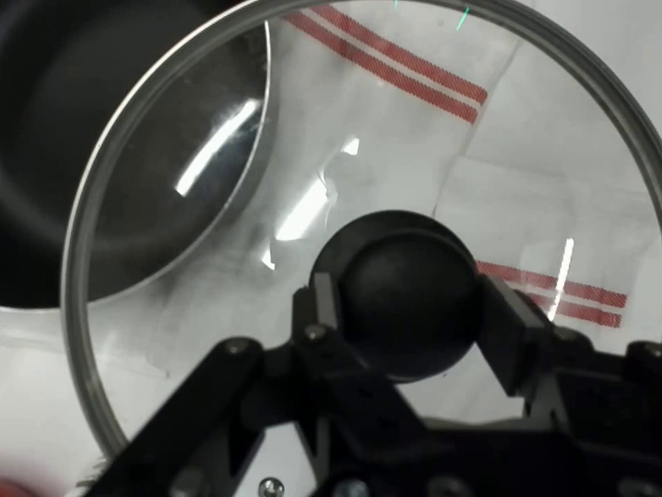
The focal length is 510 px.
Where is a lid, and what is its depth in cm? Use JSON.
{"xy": [450, 116], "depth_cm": 35.5}
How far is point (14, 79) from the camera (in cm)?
36.4
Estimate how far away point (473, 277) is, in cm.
16.4
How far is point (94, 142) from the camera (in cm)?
36.5
